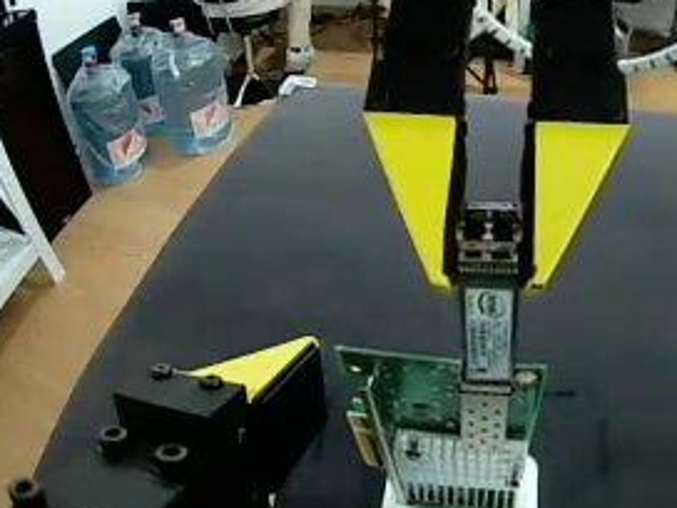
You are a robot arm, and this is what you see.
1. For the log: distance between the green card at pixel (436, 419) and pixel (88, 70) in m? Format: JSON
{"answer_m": 1.915}
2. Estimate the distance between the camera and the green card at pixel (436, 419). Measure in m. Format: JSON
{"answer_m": 0.179}
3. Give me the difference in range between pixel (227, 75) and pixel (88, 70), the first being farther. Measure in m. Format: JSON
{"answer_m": 0.506}
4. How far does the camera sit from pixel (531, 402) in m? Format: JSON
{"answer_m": 0.159}
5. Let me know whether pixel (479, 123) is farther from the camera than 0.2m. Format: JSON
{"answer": true}
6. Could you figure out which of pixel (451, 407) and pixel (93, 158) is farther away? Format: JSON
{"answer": "pixel (93, 158)"}
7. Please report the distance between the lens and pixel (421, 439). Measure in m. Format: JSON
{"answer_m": 0.190}
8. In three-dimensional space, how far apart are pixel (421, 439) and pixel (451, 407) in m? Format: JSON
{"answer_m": 0.027}
